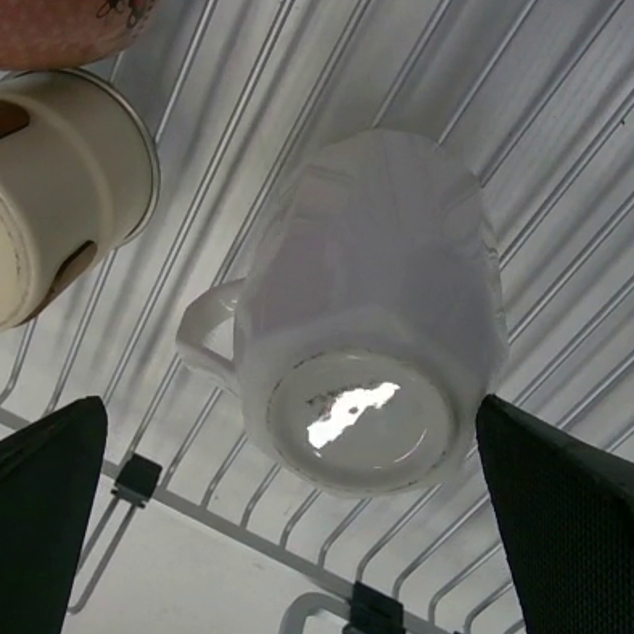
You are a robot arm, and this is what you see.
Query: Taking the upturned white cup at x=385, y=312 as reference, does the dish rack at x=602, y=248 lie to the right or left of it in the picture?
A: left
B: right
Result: B
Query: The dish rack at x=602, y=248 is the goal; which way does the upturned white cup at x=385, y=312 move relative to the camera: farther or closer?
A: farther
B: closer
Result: A
